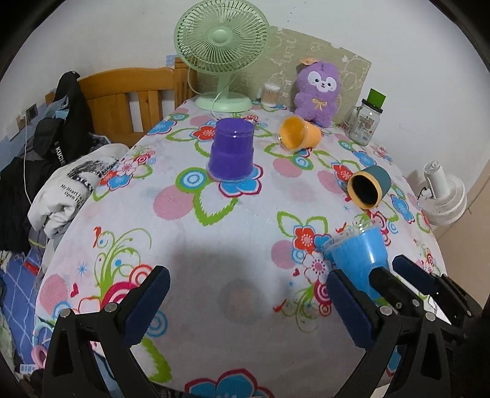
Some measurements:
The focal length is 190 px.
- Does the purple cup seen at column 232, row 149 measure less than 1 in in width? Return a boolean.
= false
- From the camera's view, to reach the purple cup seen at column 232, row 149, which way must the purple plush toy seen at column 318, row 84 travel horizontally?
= left
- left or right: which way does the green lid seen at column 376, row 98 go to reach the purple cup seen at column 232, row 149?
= left
